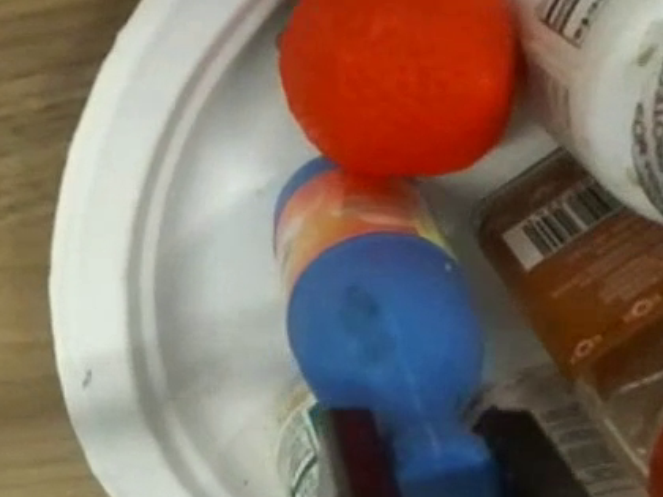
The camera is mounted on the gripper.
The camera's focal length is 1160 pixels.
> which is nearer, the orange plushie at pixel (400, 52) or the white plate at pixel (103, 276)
The orange plushie
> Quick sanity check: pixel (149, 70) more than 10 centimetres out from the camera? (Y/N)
Y
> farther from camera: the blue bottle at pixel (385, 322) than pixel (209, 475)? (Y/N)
N
